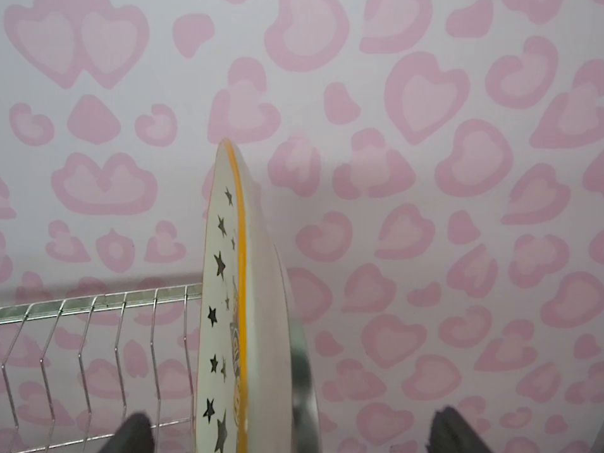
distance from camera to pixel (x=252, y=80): 37 cm.
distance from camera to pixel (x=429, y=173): 41 cm.
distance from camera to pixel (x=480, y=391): 54 cm.
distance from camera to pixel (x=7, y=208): 42 cm.
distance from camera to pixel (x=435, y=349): 51 cm.
